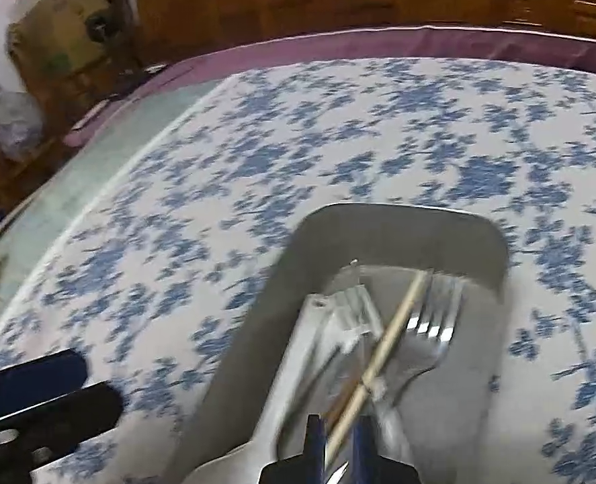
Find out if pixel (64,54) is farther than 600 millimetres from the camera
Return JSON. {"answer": true}
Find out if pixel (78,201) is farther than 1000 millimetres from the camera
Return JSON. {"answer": false}
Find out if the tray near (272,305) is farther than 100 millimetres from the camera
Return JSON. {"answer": true}
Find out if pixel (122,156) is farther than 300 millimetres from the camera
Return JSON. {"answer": true}
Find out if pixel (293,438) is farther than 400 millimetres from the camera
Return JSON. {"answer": false}
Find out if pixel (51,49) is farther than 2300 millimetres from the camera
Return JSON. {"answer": false}
